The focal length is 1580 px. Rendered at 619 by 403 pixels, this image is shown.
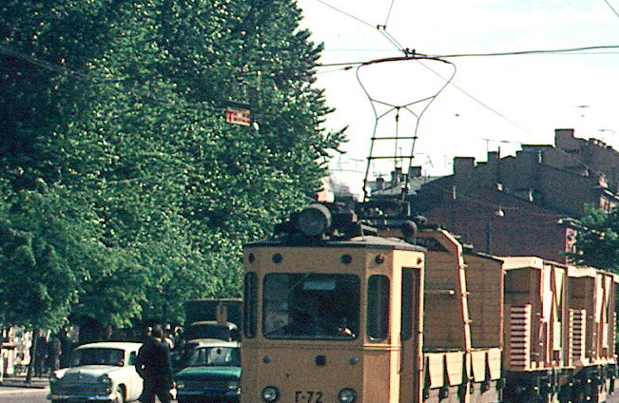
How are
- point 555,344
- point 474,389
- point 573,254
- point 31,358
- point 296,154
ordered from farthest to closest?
point 573,254 → point 296,154 → point 31,358 → point 555,344 → point 474,389

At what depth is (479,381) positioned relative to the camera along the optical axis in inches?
945

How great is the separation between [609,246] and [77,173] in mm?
26721

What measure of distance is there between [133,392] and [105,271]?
1187cm

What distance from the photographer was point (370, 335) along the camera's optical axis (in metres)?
19.8

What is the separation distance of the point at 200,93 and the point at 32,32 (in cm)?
832

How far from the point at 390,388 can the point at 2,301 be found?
90.0 feet

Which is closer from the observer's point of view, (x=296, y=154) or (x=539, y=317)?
(x=539, y=317)

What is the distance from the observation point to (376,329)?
1990 cm

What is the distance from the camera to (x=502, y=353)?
2608 centimetres

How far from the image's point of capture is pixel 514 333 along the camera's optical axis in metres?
26.5

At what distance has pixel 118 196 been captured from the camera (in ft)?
167

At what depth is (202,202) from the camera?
5728cm

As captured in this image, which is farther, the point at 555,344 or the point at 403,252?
the point at 555,344

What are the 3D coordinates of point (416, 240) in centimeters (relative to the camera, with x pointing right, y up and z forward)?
(156, -57, 2293)

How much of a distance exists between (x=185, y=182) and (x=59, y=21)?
7952 mm

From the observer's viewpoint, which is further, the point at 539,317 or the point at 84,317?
the point at 84,317

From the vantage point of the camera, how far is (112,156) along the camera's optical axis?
5096 centimetres

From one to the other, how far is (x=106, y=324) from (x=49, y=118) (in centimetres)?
695

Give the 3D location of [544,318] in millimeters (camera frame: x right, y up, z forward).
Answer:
(4194, -2096, 28218)

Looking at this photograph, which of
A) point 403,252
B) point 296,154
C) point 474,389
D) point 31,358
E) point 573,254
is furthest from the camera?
point 573,254

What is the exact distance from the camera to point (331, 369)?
1979 cm

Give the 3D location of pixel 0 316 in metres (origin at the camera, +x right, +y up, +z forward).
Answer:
(-8.92, -3.30, 45.53)
